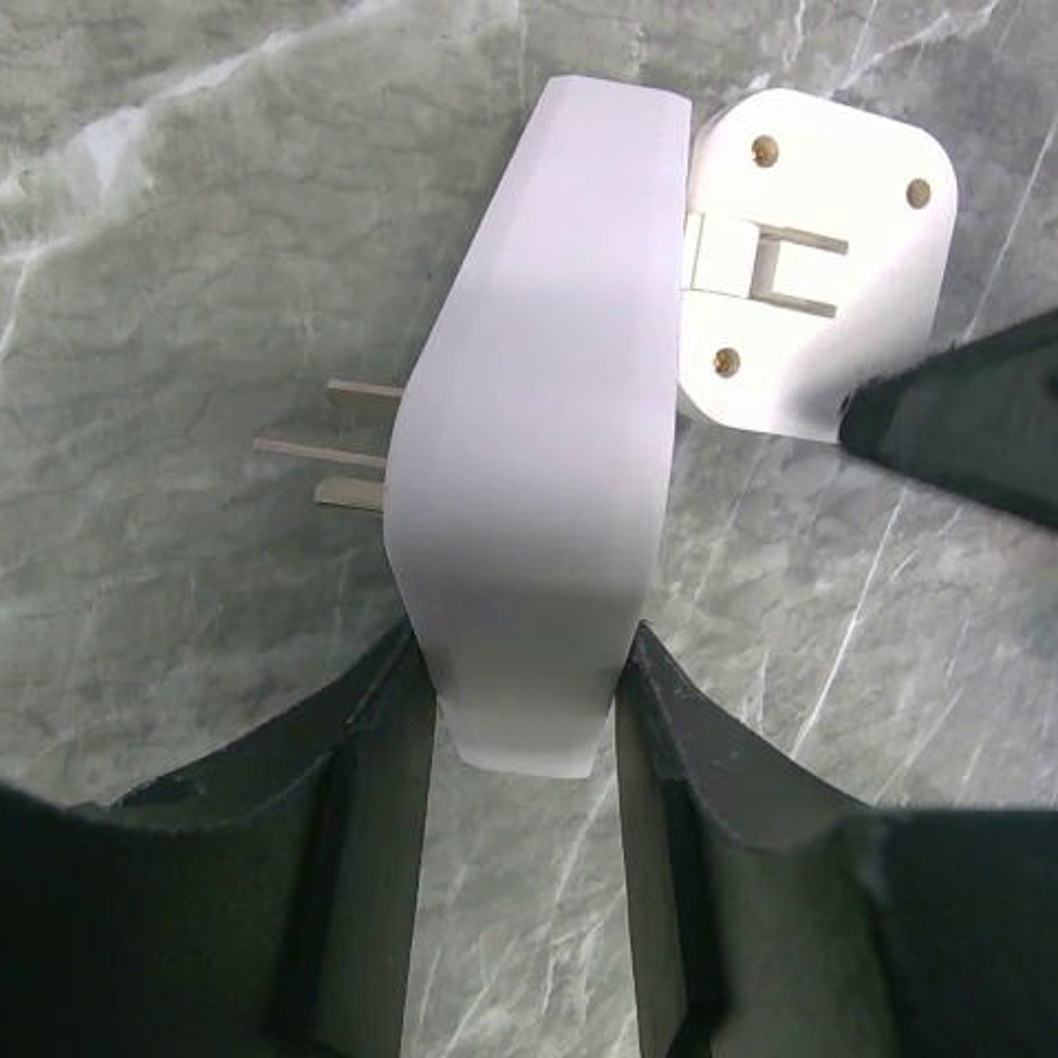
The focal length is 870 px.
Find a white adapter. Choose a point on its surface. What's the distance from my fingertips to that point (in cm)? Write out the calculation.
Where the fingertips would meet: pixel (531, 637), depth ≈ 14.9 cm
White adapter: pixel (821, 203), depth ≈ 16.8 cm
Forward = object depth − fingertip depth = 16.8 − 14.9 = 1.9 cm
Right of the fingertips ≈ 5.6 cm
Down from the fingertips ≈ -8.2 cm
Straight-line distance = √(forward² + right² + down²) = √(1.9² + 5.6² + (-8.2)²) = 10.1 cm
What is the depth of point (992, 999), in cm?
2.9
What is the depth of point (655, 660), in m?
0.121
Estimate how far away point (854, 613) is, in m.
0.302
